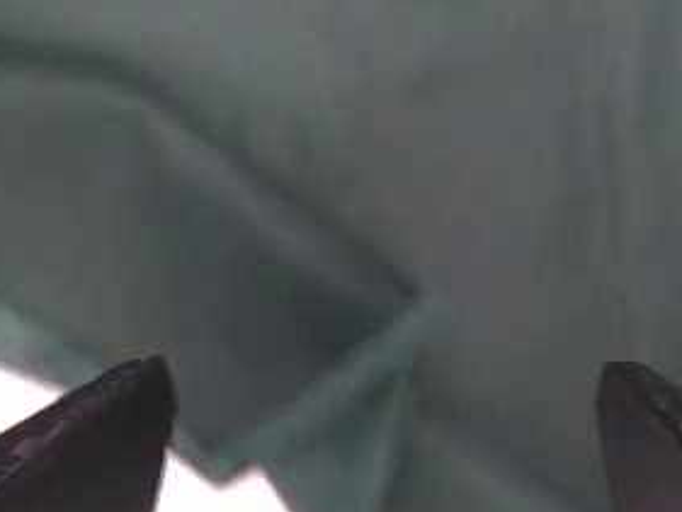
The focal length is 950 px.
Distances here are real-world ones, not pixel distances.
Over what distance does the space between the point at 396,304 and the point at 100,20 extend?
0.082 meters

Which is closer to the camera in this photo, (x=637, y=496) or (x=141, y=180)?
(x=637, y=496)

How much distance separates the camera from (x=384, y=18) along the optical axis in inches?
7.69

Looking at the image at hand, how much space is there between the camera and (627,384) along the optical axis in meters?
0.133

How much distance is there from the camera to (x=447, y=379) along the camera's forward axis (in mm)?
213

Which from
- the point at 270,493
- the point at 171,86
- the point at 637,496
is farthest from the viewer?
the point at 270,493

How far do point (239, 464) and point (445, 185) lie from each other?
73 mm

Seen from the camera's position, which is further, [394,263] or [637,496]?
[394,263]

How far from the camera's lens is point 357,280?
0.203 meters

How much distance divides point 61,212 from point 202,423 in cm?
5.1

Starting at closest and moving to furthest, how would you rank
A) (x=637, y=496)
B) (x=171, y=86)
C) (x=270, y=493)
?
(x=637, y=496), (x=171, y=86), (x=270, y=493)

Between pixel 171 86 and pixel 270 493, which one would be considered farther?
pixel 270 493

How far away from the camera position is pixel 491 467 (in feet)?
0.718

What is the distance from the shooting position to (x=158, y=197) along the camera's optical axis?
19.6 centimetres

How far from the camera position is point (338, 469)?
0.203 meters

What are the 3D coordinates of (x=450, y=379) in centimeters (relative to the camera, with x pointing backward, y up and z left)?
(-21.3, -2.8, -2.5)

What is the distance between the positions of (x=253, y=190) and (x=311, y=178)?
1.2 cm

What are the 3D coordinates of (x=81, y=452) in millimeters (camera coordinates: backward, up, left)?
(-117, -24, 31)

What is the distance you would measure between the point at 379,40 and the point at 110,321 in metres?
0.079

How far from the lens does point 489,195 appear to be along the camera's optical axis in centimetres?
20.6

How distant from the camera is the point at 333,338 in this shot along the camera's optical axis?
0.202 metres

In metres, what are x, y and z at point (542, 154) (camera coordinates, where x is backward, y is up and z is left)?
(-0.206, 0.022, -0.044)

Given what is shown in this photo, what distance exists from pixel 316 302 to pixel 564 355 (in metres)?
0.060
